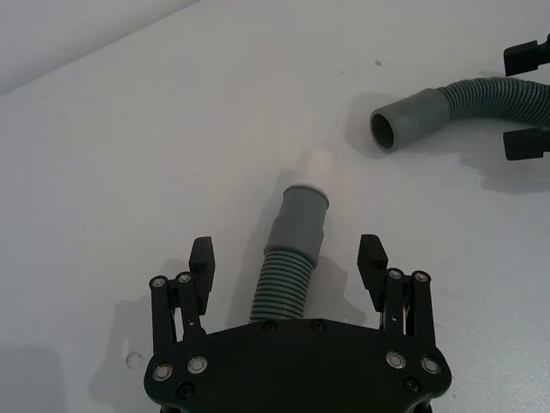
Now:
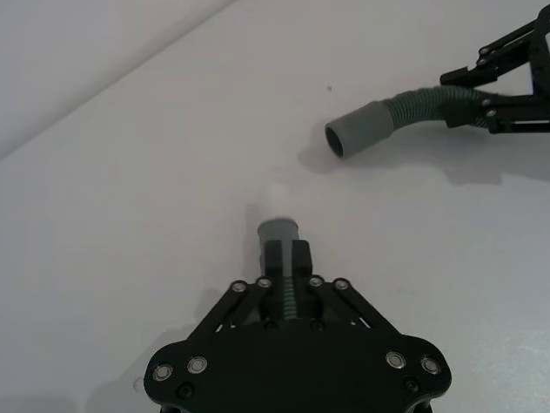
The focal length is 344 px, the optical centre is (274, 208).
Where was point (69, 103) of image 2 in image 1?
[95, 34]
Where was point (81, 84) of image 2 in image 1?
[111, 15]
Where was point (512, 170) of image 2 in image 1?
out of view
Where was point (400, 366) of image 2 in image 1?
on the gripper
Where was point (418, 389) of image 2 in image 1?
on the gripper
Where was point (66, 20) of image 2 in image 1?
out of view
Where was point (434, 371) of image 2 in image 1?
on the gripper
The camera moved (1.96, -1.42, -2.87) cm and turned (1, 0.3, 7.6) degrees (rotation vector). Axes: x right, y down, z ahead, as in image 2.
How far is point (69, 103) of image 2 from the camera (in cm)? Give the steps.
Match in image 1: (95, 34)
Lens distortion: small
Corrected for the turn = (95, 34) rotated by (-1, -0.3, -7.6) degrees = (73, 66)
Parallax in y = 66 − 103 = -37 px
Pixels from centre = 66 − 208 = -142 px
Depth = (focal length × move down − pixels from centre × move ahead) / parallax = (344 × (-1.42) − (-142) × (-2.87)) / (-37) = (-488.48 − 407.54) / (-37) = -896.02 / (-37) = 24.2 cm
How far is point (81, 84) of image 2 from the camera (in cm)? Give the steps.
Match in image 1: (111, 15)
Lens distortion: small
Corrected for the turn = (111, 15) rotated by (-1, -0.3, -7.6) degrees = (87, 45)
Parallax in y = 45 − 84 = -39 px
Pixels from centre = 45 − 208 = -163 px
Depth = (focal length × move down − pixels from centre × move ahead) / parallax = (344 × (-1.42) − (-163) × (-2.87)) / (-39) = (-488.48 − 467.81) / (-39) = -956.29 / (-39) = 24.5 cm
